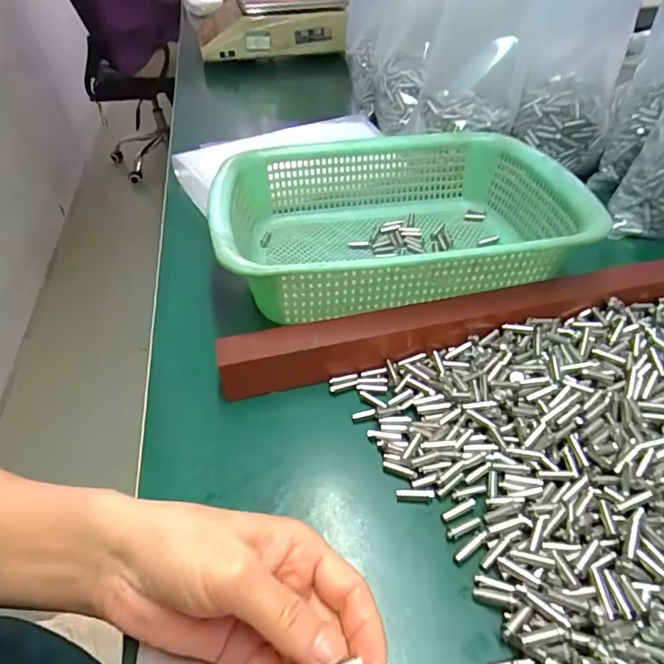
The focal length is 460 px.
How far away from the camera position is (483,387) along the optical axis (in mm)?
317

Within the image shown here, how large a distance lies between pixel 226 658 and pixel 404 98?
0.64 meters

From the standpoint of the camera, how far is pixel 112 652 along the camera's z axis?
1.211 ft

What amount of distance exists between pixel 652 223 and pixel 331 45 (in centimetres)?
76.8

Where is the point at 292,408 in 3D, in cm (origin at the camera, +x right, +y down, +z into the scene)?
(-7.6, 14.7, 87.9)

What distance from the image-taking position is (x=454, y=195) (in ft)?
1.64

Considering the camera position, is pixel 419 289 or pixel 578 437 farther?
pixel 419 289

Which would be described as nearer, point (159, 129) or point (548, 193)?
point (548, 193)

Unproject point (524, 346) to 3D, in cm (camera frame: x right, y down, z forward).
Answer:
(13.9, 1.1, 33.1)

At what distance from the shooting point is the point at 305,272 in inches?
11.96

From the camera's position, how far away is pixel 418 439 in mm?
285

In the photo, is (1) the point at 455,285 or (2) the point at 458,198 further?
(2) the point at 458,198

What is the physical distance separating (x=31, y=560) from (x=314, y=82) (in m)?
1.05

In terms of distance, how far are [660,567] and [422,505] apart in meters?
0.12

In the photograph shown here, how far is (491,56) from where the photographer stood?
49.3cm

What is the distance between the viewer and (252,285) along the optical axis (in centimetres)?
34.0

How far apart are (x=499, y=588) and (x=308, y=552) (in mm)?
100

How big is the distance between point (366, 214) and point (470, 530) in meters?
0.35

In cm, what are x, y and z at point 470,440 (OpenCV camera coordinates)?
(8.8, 6.9, 29.1)

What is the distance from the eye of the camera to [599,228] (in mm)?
326

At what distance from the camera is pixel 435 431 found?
0.29m

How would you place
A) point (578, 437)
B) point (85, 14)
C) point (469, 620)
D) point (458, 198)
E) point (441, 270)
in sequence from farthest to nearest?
point (85, 14) → point (458, 198) → point (441, 270) → point (578, 437) → point (469, 620)

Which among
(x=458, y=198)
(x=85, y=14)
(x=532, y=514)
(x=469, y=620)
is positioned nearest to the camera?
(x=469, y=620)
